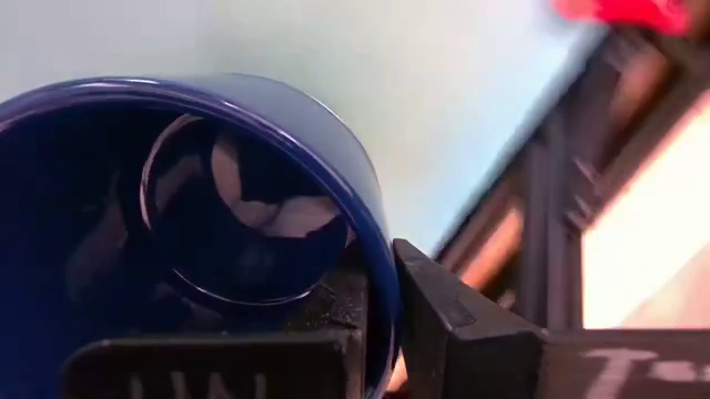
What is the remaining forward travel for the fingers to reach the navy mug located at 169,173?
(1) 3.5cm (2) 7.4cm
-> (1) 3.5cm
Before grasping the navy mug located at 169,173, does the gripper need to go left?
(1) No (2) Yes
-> (2) Yes
